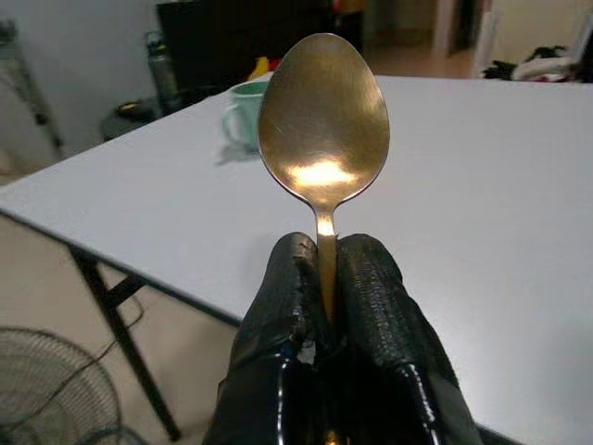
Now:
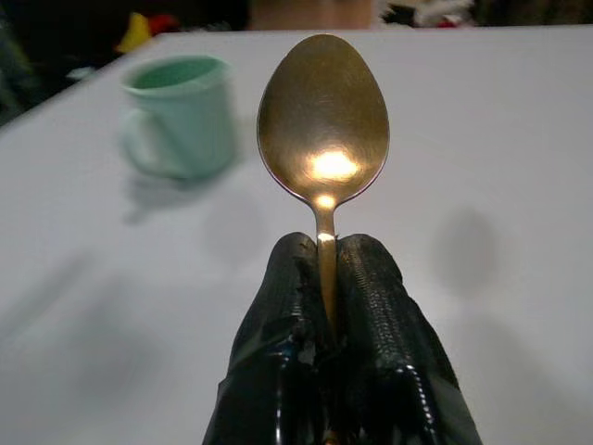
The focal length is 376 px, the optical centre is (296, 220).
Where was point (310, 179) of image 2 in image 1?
moved
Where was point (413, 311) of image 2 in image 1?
on the gripper
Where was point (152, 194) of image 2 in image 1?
[236, 154]
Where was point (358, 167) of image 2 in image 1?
moved
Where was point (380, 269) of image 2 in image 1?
on the gripper
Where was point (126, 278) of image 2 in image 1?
[211, 187]
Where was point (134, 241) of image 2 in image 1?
[220, 173]
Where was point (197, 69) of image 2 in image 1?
hidden
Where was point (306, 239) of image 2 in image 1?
on the gripper
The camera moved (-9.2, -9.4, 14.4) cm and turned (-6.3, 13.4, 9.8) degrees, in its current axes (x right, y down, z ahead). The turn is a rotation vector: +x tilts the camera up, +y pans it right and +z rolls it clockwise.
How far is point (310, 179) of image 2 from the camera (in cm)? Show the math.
In image 1: it moved, so can't triangulate
Depth by eye ≈ 12.0 cm
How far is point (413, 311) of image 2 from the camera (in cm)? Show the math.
In image 1: it moves with the camera, so can't triangulate
Depth by eye ≈ 6.9 cm
